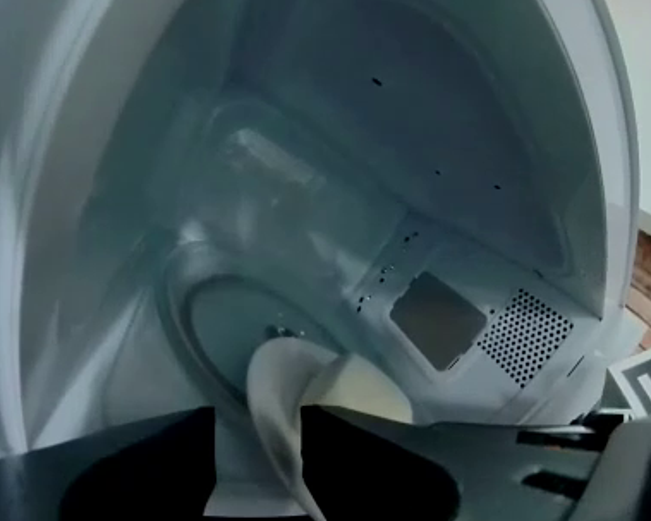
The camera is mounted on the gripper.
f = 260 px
Point (103, 406) nearer to the lens than point (397, 145)? (Y/N)
Y
Point (304, 195) nearer to the lens than point (248, 470)? (Y/N)
N
Point (191, 349) nearer to the lens than point (339, 253)? (Y/N)
Y
